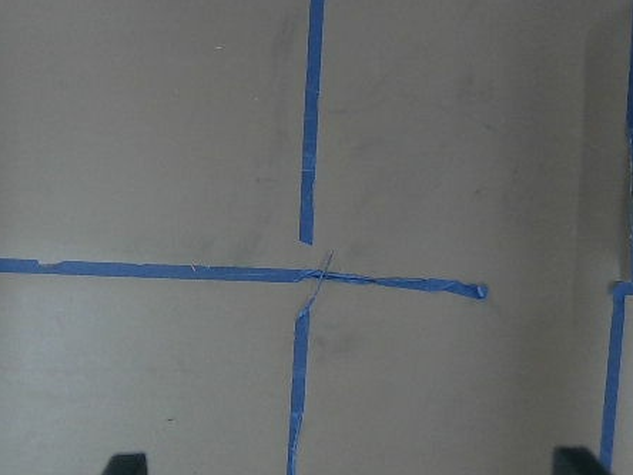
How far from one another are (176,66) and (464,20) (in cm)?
21.0

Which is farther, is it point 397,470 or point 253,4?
point 397,470

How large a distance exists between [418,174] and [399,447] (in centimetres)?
20.4

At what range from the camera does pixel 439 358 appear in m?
0.500

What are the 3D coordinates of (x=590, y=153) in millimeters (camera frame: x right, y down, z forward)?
(204, -63, 498)

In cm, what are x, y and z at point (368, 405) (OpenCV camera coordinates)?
(3.9, 12.6, 49.9)

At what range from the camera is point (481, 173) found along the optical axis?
49.1cm

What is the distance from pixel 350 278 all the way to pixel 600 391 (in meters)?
0.212

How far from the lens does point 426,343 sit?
499 millimetres

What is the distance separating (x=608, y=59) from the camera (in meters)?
0.493

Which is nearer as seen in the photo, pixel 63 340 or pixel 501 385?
pixel 63 340

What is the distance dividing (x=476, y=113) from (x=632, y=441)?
279mm

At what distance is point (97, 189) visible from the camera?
0.468m

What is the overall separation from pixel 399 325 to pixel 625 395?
18.4cm

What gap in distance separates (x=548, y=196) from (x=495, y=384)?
0.146 meters

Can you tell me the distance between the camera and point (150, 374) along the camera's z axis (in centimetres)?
48.3

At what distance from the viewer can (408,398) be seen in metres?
0.501

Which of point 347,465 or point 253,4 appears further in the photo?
point 347,465

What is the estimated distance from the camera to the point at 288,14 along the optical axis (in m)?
0.469

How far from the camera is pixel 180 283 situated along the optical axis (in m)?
0.479

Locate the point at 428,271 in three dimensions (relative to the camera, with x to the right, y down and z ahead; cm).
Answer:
(8.3, 2.5, 49.4)
